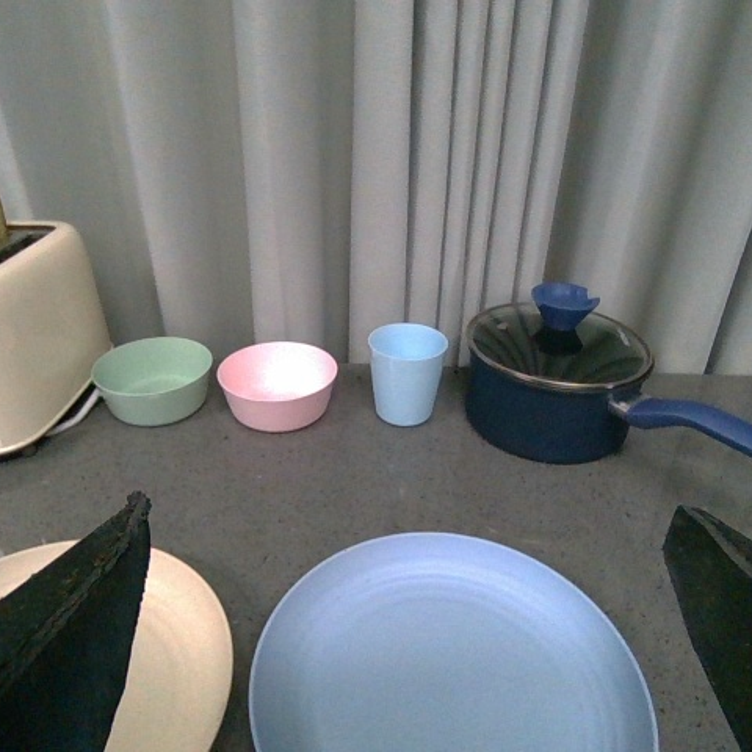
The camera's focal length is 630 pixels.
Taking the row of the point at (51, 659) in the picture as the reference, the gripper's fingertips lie above it.
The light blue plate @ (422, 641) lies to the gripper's right.
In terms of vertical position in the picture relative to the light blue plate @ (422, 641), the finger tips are further up.
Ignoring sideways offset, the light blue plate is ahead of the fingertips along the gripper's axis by 7.4 inches.
